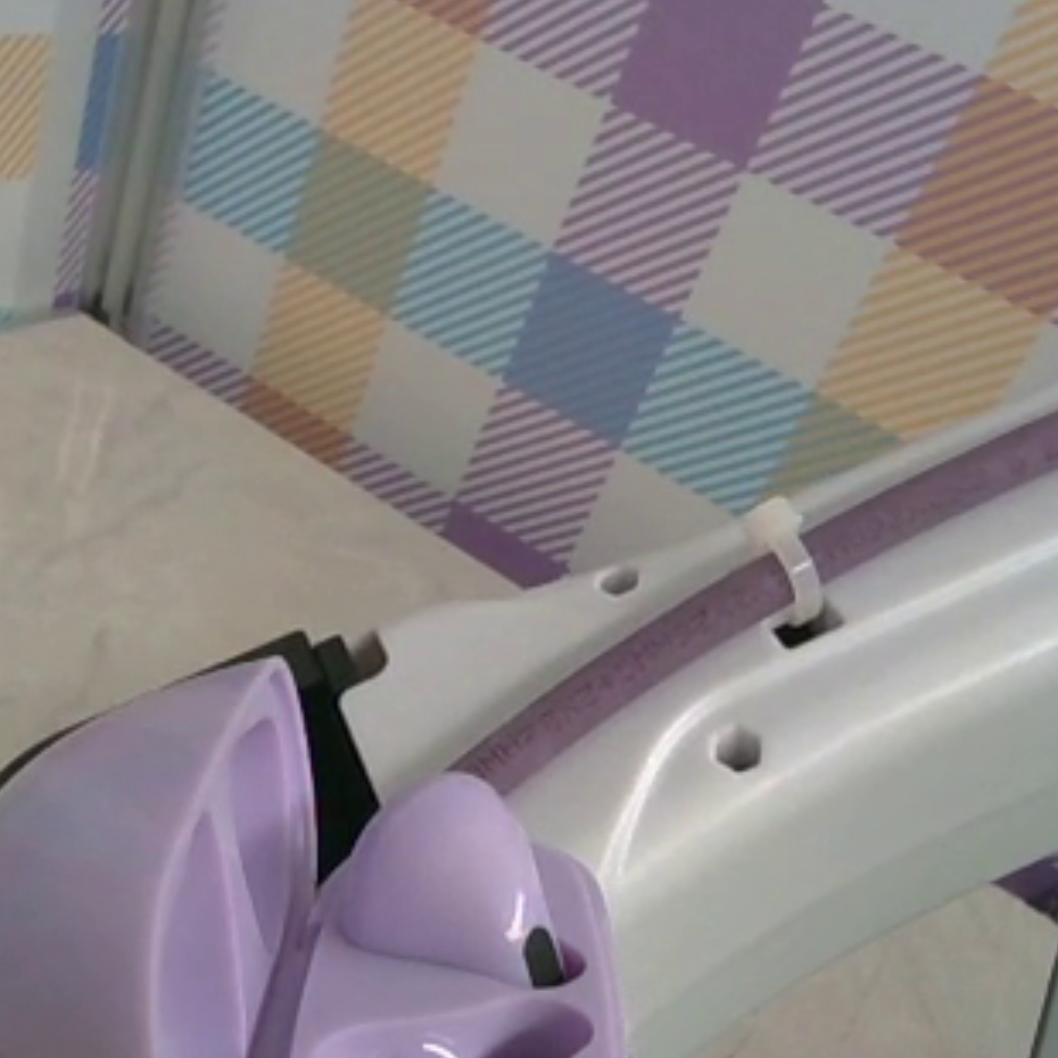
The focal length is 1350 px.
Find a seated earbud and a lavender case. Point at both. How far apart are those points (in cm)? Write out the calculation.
Seated earbud: pixel (441, 885), depth ≈ 8.5 cm
Lavender case: pixel (182, 1022), depth ≈ 6.7 cm
Offset across the image ≈ 1.3 cm
Depth offset = 8.5 - 6.7 = 1.8 cm
Distance = sqrt(offset across the image^2 + depth offset^2) = sqrt(1.3^2 + 1.8^2) = 2.2 cm
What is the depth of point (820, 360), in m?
0.74
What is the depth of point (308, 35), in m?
0.82
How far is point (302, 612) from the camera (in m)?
0.70
